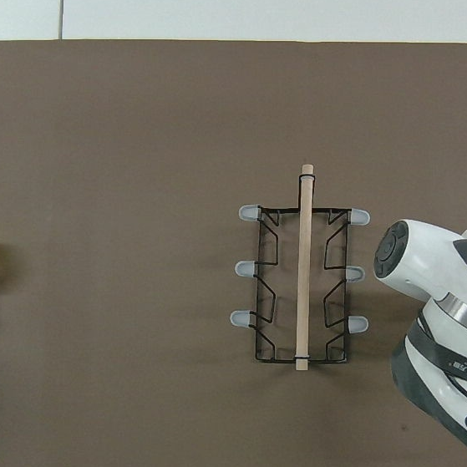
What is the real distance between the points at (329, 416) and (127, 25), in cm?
68.5
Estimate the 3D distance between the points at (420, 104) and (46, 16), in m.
0.609
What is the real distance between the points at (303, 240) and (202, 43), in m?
0.415
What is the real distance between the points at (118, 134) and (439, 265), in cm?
55.9
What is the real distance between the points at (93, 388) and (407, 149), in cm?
59.3
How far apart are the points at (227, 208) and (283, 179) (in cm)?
9.7
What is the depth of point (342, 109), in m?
0.888
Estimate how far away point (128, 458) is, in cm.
83.3
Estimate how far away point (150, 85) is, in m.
0.892
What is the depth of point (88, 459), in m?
0.830
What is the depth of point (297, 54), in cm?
89.6
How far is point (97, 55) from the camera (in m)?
0.894
